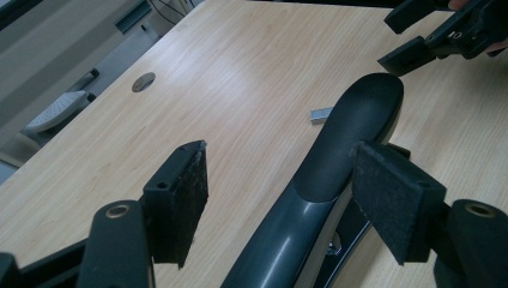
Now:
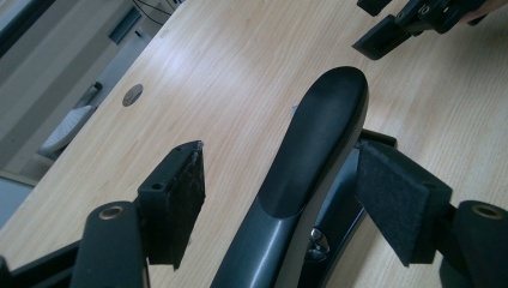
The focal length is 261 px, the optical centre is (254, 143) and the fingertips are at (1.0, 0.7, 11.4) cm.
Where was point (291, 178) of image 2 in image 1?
[328, 167]
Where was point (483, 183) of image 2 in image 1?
[490, 199]
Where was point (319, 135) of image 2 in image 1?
[357, 130]
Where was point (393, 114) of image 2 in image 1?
[408, 129]
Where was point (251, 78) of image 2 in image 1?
[269, 80]
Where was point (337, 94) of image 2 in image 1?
[376, 95]
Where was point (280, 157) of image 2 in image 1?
[318, 147]
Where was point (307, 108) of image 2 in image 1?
[345, 105]
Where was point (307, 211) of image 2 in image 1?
[340, 201]
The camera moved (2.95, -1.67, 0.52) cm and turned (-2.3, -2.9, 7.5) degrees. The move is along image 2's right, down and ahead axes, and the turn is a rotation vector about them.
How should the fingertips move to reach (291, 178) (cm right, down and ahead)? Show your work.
Same point in image 1: (328, 167)
Lens distortion: small
Without the rotation = (328, 167) rotated by (2.3, 2.9, -7.5) degrees = (344, 146)
Shift in x = 344 - 291 = 53 px
Pixels from centre = 344 - 254 = 90 px
Depth = (focal length * move right - pixels from centre * move ahead) / shift = (261 * 2.95 - 90 * 0.52) / 53 = (769.95 - 46.8) / 53 = 723.15 / 53 = 13.6 cm
Right of the camera = (x - centre x) * depth / focal length = (291 - 254) * 13.6 / 261 = 1.9 cm
Down from the camera = (y - centre y) * depth / focal length = (178 - 143) * 13.6 / 261 = 1.8 cm
From the fingertips = (right, down, depth) - fingertips = (1.9, 1.8, 13.6) - (1.0, 0.7, 11.4) = (0.9, 1.1, 2.2) cm
If I closed now, would that point be between the fingertips? no
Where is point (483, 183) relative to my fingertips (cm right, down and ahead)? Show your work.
Same point in image 1: (490, 199)
Lens distortion: small
Without the rotation = (490, 199) rotated by (2.3, 2.9, -7.5) degrees = (519, 157)
Shift in x = 519 - 483 = 36 px
Pixels from centre = 519 - 254 = 265 px
Depth = (focal length * move right - pixels from centre * move ahead) / shift = (261 * 2.95 - 265 * 0.52) / 36 = (769.95 - 137.8) / 36 = 632.15 / 36 = 17.6 cm
Right of the camera: about 15.6 cm
Down from the camera: about 2.7 cm
From the fingertips = (right, down, depth) - fingertips = (15.6, 2.7, 17.6) - (1.0, 0.7, 11.4) = (14.6, 2.0, 6.2) cm
If I closed now, would that point be between the fingertips? no
